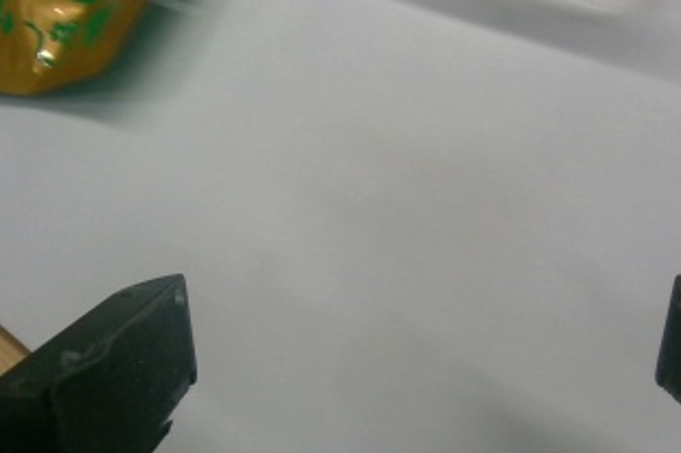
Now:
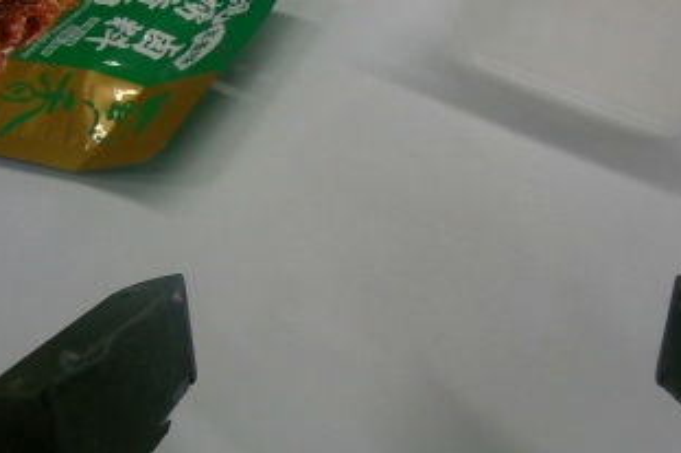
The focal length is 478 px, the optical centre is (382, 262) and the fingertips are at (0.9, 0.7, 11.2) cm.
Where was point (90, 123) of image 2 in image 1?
[35, 45]
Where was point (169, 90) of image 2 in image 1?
[111, 5]
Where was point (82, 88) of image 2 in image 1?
[19, 9]
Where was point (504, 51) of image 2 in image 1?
out of view
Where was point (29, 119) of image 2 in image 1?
out of view
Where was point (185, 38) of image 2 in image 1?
out of view
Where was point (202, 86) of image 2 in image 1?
[140, 1]
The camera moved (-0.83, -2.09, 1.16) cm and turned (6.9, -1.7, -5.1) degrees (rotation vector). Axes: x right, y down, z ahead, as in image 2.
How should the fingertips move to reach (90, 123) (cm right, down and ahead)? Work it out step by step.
Match in image 1: (35, 45)
Lens distortion: small
Without the rotation = (35, 45) rotated by (-6.9, 1.7, 5.1) degrees = (89, 88)
Parallax in y = 88 - 123 = -35 px
Pixels from centre = 88 - 262 = -174 px
Depth = (focal length × move down - pixels from centre × move ahead) / parallax = (478 × (-2.09) - (-174) × 1.16) / (-35) = (-999.02 - (-201.84)) / (-35) = -797.18 / (-35) = 22.8 cm
Right of the camera ≈ -14.1 cm
Down from the camera ≈ -6.7 cm
Offset = (right, down, depth) - fingertips = (-14.1, -6.7, 22.8) - (0.9, 0.7, 11.2) = (-15.0, -7.4, 11.6) cm
Between the fingers? no
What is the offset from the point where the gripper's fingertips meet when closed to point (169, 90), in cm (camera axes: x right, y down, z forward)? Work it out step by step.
Match in image 1: (111, 5)
Lens distortion: small, but the shift is too small to rely on once the turn is undone
Depth ≈ 22.0 cm
Right of the camera = (x - centre x) × depth / focal length = (169 - 382) × 22.0 / 478 = -9.8 cm
Down from the camera = (y - centre y) × depth / focal length = (90 - 262) × 22.0 / 478 = -7.9 cm
Offset = (right, down, depth) - fingertips = (-9.8, -7.9, 22.0) - (0.9, 0.7, 11.2) = (-10.7, -8.6, 10.8) cm
Between the fingers? no
